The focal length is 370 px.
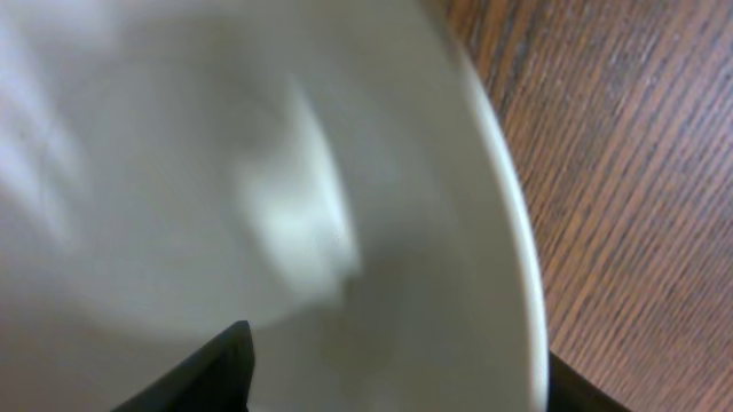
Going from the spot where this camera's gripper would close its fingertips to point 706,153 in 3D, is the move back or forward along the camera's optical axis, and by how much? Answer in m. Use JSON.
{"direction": "back", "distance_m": 0.018}

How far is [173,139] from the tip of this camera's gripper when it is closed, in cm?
7.9

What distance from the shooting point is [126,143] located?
4.44 inches

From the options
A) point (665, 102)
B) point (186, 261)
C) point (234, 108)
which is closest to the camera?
point (665, 102)

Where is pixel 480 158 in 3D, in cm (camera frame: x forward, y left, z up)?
(8.7, -2.7, 1.1)

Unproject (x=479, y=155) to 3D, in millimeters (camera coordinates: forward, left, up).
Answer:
(87, -27, 12)

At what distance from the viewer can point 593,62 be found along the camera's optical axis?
0.078 metres

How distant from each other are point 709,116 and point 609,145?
18 mm

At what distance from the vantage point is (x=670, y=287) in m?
0.086

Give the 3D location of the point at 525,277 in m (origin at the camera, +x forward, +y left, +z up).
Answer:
(0.091, -0.040, -0.018)

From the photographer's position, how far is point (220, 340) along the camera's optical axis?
8.2 cm

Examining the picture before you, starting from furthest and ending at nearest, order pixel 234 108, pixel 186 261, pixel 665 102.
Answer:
pixel 186 261, pixel 234 108, pixel 665 102

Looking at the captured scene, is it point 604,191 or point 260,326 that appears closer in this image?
point 604,191

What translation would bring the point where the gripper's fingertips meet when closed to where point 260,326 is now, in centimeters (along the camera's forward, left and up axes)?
(2.5, 3.3, -0.5)

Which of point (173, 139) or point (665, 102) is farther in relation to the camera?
point (173, 139)

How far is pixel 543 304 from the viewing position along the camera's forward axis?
0.095 meters

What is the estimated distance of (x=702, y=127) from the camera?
0.076m

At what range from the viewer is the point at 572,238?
89 mm

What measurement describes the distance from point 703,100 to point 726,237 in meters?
0.031

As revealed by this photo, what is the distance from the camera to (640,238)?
85mm

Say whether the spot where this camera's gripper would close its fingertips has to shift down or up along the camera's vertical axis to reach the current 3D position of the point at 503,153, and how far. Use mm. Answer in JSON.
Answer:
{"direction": "up", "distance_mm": 47}

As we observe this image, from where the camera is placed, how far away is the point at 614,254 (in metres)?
0.088

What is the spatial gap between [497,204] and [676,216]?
0.126ft

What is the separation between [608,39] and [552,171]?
29 millimetres
